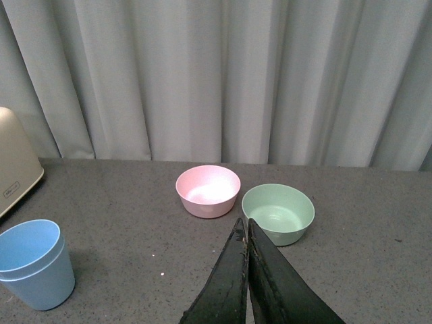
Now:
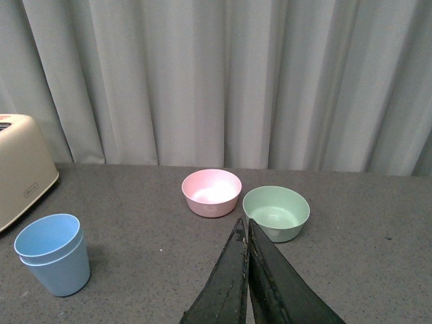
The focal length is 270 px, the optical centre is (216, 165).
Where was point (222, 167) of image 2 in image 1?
[219, 162]
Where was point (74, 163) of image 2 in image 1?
[61, 158]
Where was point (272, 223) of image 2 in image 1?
[273, 224]
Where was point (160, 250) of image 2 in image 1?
[153, 255]
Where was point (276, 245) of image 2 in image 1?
[278, 248]
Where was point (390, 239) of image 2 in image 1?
[400, 241]
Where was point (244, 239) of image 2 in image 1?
on the gripper
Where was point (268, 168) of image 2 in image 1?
[269, 163]
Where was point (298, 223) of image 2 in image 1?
[301, 224]
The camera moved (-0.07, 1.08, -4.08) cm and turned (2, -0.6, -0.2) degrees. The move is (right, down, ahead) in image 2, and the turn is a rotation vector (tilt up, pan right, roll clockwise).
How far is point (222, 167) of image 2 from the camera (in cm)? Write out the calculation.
In image 1: (219, 162)
Lens distortion: small
Corrected for the turn = (219, 162) rotated by (-2, 0.6, 0.2) degrees = (222, 171)
Parallax in y = 171 - 167 = 4 px, too small to triangulate
Estimated depth ≈ 71.8 cm
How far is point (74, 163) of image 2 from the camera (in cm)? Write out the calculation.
In image 1: (61, 158)
Lens distortion: small
Corrected for the turn = (61, 158) rotated by (-2, 0.6, 0.2) degrees = (65, 167)
Parallax in x = 65 - 74 = -9 px, too small to triangulate
Estimated depth ≈ 71.8 cm
